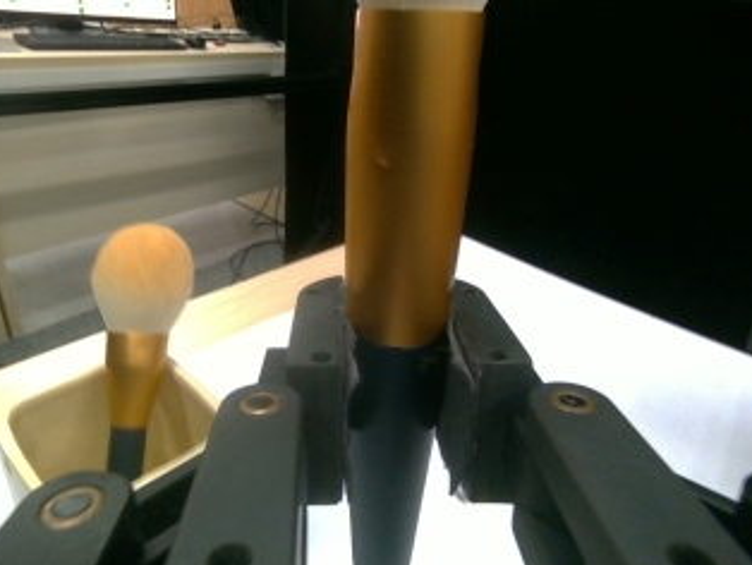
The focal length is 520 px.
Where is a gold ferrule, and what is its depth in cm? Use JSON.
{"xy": [413, 104], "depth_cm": 7.1}
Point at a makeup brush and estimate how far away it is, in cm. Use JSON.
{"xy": [142, 274], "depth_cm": 23.5}
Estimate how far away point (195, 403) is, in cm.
24.9
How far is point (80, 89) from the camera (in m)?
0.935
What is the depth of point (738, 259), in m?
0.857
